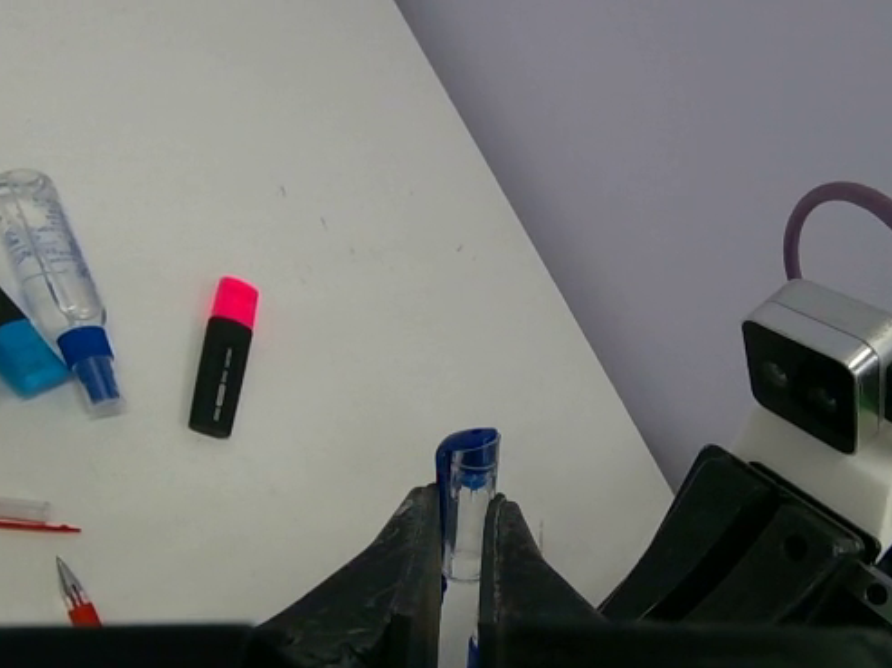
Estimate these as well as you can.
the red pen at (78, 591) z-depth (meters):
0.325
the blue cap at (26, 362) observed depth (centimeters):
33.8
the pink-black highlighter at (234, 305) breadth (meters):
0.026
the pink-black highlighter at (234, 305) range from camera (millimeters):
435
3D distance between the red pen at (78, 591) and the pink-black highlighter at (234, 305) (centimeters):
19.0
